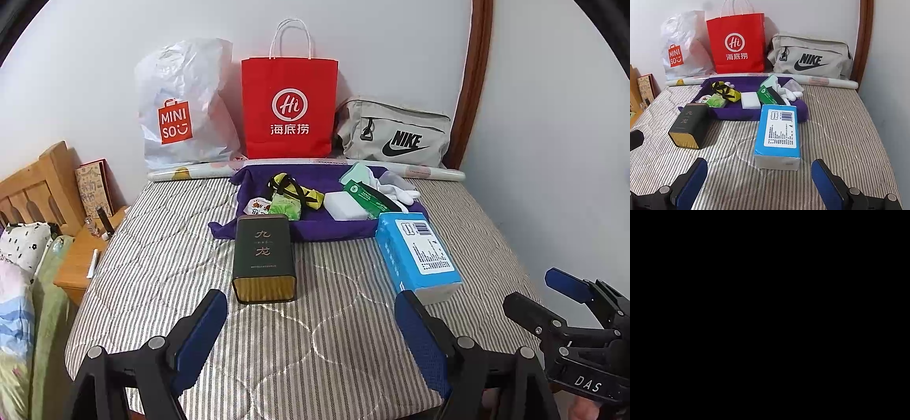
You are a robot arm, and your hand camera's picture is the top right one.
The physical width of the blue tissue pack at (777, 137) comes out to 9.0 centimeters.
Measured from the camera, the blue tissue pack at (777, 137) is 30.1 centimeters away.
